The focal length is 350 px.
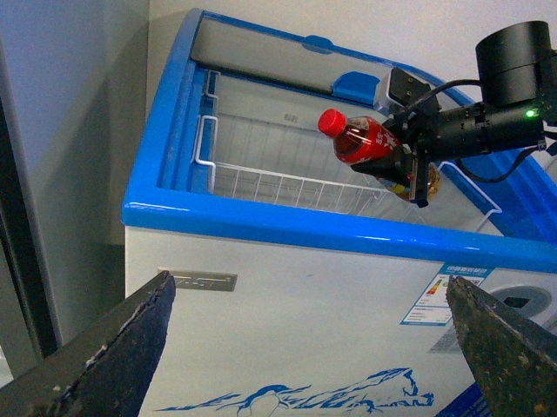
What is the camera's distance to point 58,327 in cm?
41.8

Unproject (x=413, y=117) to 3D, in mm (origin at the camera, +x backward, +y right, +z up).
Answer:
(-384, 152, 106)

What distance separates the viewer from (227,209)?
0.931ft

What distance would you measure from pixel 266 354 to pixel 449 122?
32.8 centimetres

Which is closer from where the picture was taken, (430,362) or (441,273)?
(441,273)

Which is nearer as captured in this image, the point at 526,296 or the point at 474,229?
the point at 526,296

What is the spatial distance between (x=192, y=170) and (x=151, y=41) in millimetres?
518

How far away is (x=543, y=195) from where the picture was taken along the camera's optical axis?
46.1 cm

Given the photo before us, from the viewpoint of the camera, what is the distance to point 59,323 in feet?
1.38

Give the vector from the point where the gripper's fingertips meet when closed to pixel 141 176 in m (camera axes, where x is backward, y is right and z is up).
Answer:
(-0.182, -0.120, 0.051)

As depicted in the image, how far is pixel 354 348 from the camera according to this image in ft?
1.40

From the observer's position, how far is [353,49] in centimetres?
79.0

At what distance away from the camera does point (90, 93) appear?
1.445ft

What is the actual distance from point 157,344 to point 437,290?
35.6cm

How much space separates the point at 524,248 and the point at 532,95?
0.16 meters

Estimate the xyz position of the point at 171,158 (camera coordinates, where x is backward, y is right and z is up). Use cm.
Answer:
(-31.9, -9.8, 5.0)

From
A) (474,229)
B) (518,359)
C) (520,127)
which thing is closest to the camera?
(518,359)

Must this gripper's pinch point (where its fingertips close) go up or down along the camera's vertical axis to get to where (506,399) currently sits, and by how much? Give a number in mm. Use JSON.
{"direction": "down", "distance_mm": 21}

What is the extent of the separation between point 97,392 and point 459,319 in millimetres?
89

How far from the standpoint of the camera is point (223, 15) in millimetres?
716

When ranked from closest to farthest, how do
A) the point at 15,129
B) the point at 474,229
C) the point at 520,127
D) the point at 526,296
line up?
the point at 15,129
the point at 520,127
the point at 526,296
the point at 474,229

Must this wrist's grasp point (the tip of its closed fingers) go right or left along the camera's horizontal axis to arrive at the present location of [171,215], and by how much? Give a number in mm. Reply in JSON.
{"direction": "left", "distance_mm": 92}

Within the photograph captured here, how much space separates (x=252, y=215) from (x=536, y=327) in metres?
0.23

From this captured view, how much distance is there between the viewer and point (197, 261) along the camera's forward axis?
0.994 ft

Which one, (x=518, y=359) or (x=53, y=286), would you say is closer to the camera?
(x=518, y=359)

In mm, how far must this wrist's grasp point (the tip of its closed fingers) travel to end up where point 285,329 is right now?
299

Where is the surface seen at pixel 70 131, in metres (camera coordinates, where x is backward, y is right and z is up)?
(-0.381, -0.229, 0.090)
